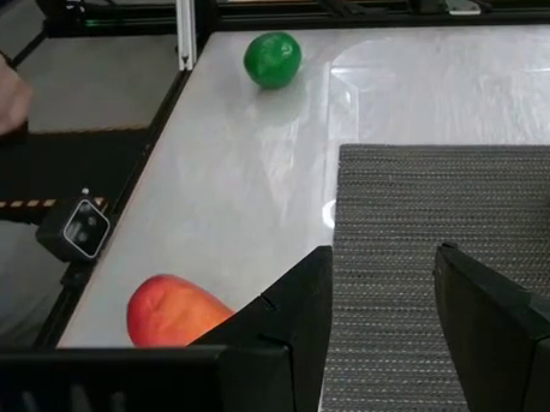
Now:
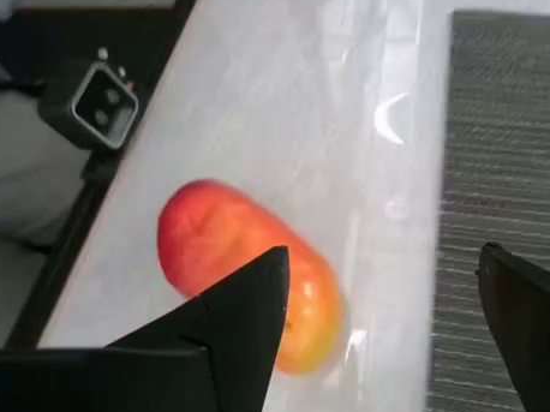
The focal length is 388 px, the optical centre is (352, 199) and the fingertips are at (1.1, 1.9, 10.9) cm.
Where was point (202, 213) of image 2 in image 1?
[160, 296]
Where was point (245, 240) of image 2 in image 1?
[190, 312]
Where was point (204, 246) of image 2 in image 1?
[161, 318]
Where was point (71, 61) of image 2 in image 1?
[65, 199]
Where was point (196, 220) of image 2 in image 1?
[155, 301]
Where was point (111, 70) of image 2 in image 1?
[91, 202]
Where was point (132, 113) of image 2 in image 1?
[105, 232]
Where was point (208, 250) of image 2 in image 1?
[164, 320]
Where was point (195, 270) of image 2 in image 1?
[155, 334]
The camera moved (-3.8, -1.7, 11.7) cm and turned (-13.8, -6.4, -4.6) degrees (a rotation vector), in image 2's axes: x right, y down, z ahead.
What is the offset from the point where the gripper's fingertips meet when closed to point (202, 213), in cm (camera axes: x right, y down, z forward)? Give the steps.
In image 1: (160, 296)
Lens distortion: small
Without the rotation = (160, 296) rotated by (13.8, 6.4, 4.6) degrees = (212, 186)
Parallax in y = 186 - 213 = -27 px
Pixels from centre = 186 - 199 = -13 px
Depth = (focal length * move down - pixels from centre * move ahead) / parallax = (388 * (-1.7) - (-13) * 11.7) / (-27) = (-659.6 - (-152.1)) / (-27) = -507.5 / (-27) = 18.8 cm
Right of the camera = (x - centre x) * depth / focal length = (202 - 352) * 18.8 / 388 = -7.3 cm
Down from the camera = (y - centre y) * depth / focal length = (213 - 199) * 18.8 / 388 = 0.7 cm
From the fingertips = (right, down, depth) - fingertips = (-7.3, 0.7, 18.8) - (1.1, 1.9, 10.9) = (-8.4, -1.2, 7.9) cm
Between the fingers? no
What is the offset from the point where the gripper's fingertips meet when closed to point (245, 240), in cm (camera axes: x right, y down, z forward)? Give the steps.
In image 1: (190, 312)
Lens distortion: small
Without the rotation = (190, 312) rotated by (13.8, 6.4, 4.6) degrees = (239, 203)
Parallax in y = 203 - 240 = -37 px
Pixels from centre = 203 - 199 = 4 px
Depth = (focal length * move down - pixels from centre * move ahead) / parallax = (388 * (-1.7) - 4 * 11.7) / (-37) = (-659.6 - 46.8) / (-37) = -706.4 / (-37) = 19.1 cm
Right of the camera = (x - centre x) * depth / focal length = (245 - 352) * 19.1 / 388 = -5.3 cm
Down from the camera = (y - centre y) * depth / focal length = (240 - 199) * 19.1 / 388 = 2.0 cm
From the fingertips = (right, down, depth) - fingertips = (-5.3, 2.0, 19.1) - (1.1, 1.9, 10.9) = (-6.4, 0.1, 8.2) cm
Between the fingers? no
